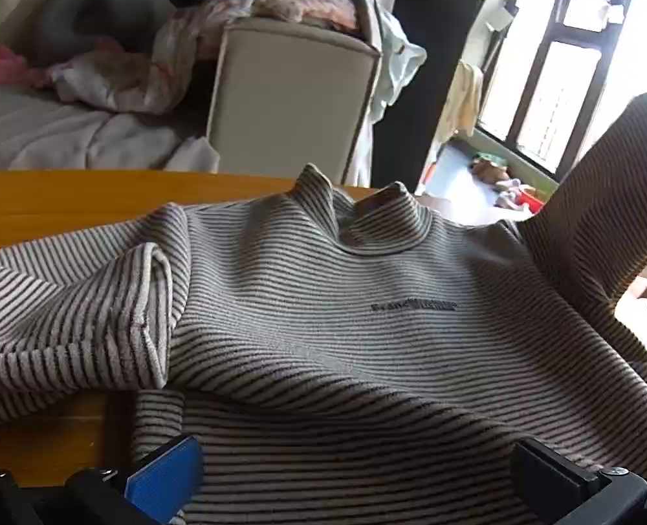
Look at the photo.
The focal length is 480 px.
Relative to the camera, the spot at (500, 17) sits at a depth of 61.0 in.
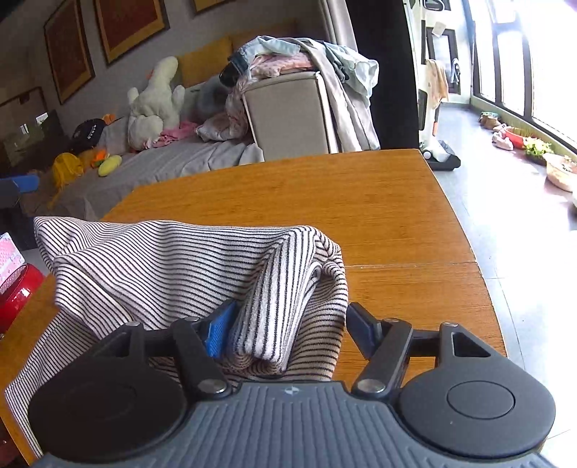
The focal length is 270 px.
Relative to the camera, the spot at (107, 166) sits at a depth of 49.9 in.
